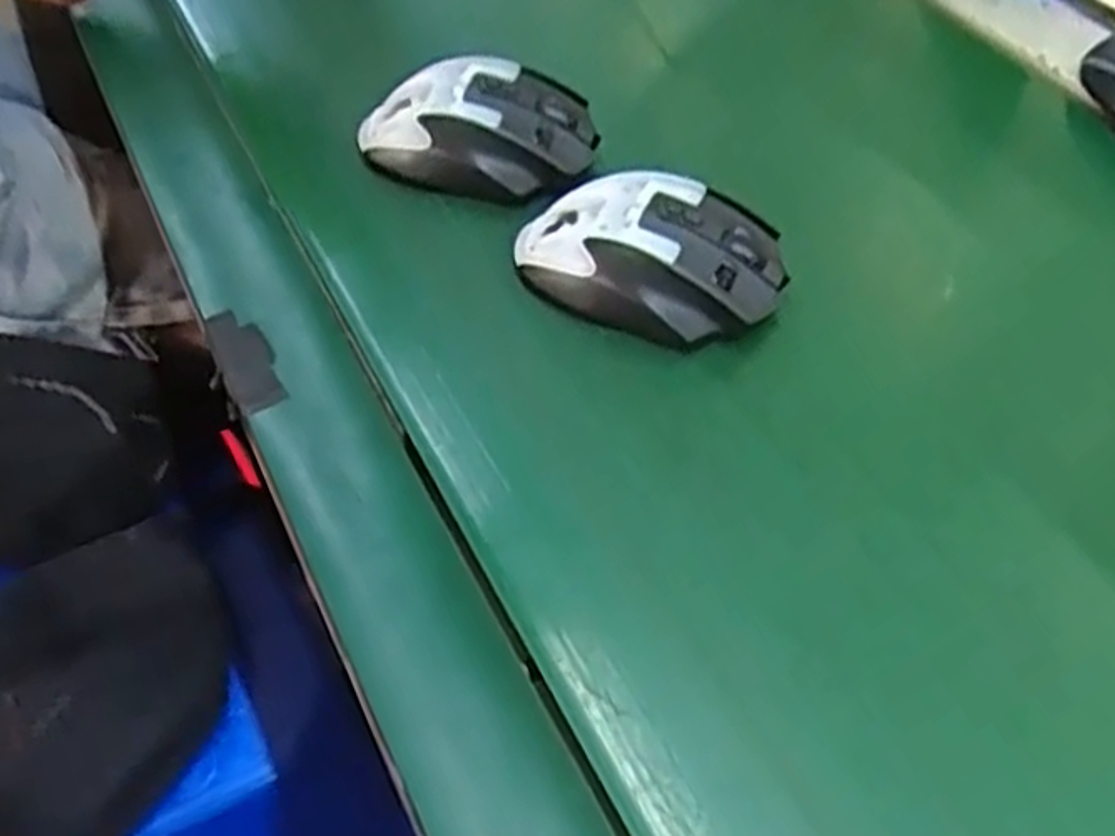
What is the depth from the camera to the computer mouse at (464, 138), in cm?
52.5
